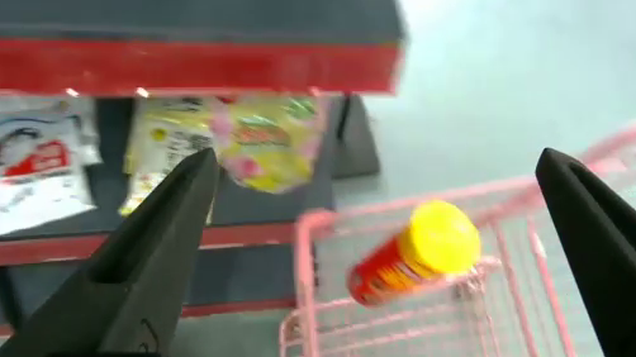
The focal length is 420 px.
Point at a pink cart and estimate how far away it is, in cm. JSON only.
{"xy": [492, 334], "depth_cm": 113.4}
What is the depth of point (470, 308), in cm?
115.5
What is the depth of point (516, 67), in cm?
172.7
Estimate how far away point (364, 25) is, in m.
0.32
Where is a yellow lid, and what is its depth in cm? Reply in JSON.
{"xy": [444, 234], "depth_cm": 39.1}
